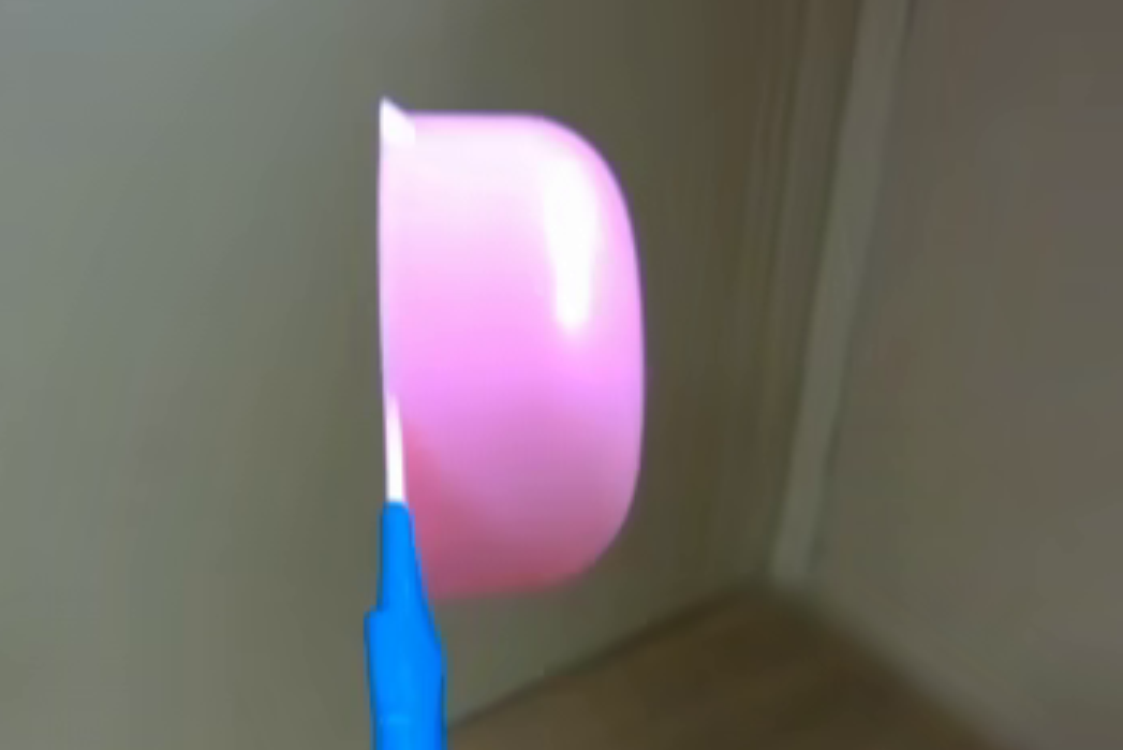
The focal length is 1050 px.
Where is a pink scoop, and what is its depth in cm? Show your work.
Position in the image: (510, 271)
Opposite edges: (511, 117), (511, 590)
Apparent size = 590 - 117 = 473 px
Real size ≈ 6.5 cm
Distance = focal length * real size / apparent size = 1050 * 6.5 / 473 = 14.4 cm
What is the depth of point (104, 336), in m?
0.426
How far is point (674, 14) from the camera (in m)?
0.475
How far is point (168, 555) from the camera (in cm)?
49.5
